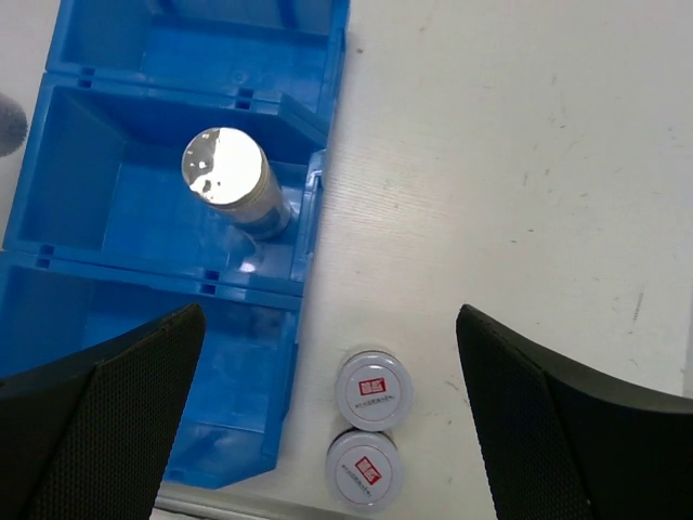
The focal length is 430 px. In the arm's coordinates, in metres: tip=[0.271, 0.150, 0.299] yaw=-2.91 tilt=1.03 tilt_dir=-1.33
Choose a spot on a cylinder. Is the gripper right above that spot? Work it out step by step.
Cylinder: pixel (227, 170)
Going straight down, the gripper lands at: (347, 321)
Error right in the picture ≈ -0.081 m
Error up in the picture ≈ 0.102 m
Picture right, in the arm's axes = (cos(yaw), sin(yaw)) = (cos(-2.91), sin(-2.91)) = (-0.973, -0.230)
Picture up, in the arm's axes = (-sin(yaw), cos(yaw)) = (0.230, -0.973)
Move = error right · picture right + error up · picture up = -0.081 · (-0.973, -0.230) + 0.102 · (0.230, -0.973) = (0.102, -0.081) m
New position = tip + move = (0.271, 0.150) + (0.102, -0.081) = (0.373, 0.069) m
Length of the move = √(0.102² + (-0.081)²) = 0.130 m
Lined up (within 0.02 m)? 0.130 ≥ 0.02, so no
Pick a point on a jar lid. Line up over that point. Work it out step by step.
Jar lid: pixel (374, 389)
Going straight down, the gripper lands at: (347, 321)
Error right in the picture ≈ 0.023 m
Error up in the picture ≈ -0.054 m
Picture right, in the arm's axes = (cos(yaw), sin(yaw)) = (cos(-2.91), sin(-2.91)) = (-0.973, -0.230)
Picture up, in the arm's axes = (-sin(yaw), cos(yaw)) = (0.230, -0.973)
Move = error right · picture right + error up · picture up = 0.023 · (-0.973, -0.230) + (-0.054) · (0.230, -0.973) = (-0.035, 0.047) m
New position = tip + move = (0.271, 0.150) + (-0.035, 0.047) = (0.236, 0.197) m
Length of the move = √((-0.035)² + 0.047²) = 0.059 m
Lined up before moving (within 0.02 m)? 0.059 ≥ 0.02, so no
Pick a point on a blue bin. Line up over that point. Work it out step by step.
Blue bin: pixel (123, 197)
Going straight down, the gripper lands at: (347, 321)
Error right in the picture ≈ -0.240 m
Error up in the picture ≈ 0.129 m
Picture right, in the arm's axes = (cos(yaw), sin(yaw)) = (cos(-2.91), sin(-2.91)) = (-0.973, -0.230)
Picture up, in the arm's axes = (-sin(yaw), cos(yaw)) = (0.230, -0.973)
Move = error right · picture right + error up · picture up = -0.240 · (-0.973, -0.230) + 0.129 · (0.230, -0.973) = (0.263, -0.070) m
New position = tip + move = (0.271, 0.150) + (0.263, -0.070) = (0.534, 0.080) m
Length of the move = √(0.263² + (-0.070)²) = 0.272 m
Lined up before moving (within 0.02 m)? 0.272 ≥ 0.02, so no
